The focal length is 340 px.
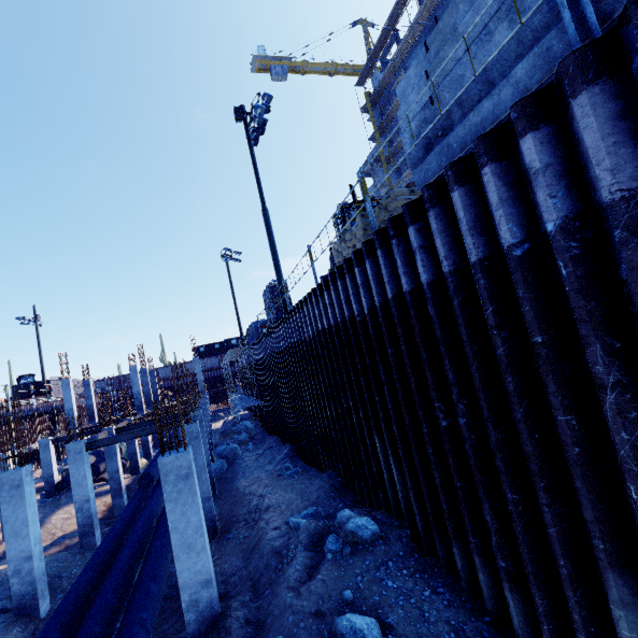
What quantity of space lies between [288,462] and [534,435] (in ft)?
44.5

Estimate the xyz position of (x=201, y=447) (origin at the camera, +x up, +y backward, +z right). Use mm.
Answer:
(-4314, -11464, -3959)

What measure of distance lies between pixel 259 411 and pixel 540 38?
1027 inches

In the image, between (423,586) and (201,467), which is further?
(201,467)

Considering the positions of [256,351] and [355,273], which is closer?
[355,273]

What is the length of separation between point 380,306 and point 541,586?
438 centimetres

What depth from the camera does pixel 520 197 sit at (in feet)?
11.8

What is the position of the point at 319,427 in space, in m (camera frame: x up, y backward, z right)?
(-3.73, -11.77, -0.02)

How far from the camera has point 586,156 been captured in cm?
291

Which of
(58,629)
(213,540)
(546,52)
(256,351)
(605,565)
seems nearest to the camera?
(605,565)

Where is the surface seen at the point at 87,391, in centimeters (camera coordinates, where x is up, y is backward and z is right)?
(-683, -3191, -2186)

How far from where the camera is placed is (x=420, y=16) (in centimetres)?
3430

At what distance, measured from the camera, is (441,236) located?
15.2 feet

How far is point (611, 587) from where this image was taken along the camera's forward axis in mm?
3318

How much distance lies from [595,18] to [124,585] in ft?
40.7

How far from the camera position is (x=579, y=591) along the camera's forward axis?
12.1 ft

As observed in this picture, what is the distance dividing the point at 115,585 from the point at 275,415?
1212 centimetres

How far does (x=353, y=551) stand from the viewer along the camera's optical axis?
667cm

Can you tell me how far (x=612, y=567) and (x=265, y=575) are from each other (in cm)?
673

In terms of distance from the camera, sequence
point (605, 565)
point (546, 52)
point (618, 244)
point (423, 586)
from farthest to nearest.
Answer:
point (423, 586) > point (546, 52) > point (605, 565) > point (618, 244)

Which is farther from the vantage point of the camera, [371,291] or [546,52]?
[371,291]

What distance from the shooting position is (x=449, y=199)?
179 inches

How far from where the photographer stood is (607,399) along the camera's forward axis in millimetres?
3056
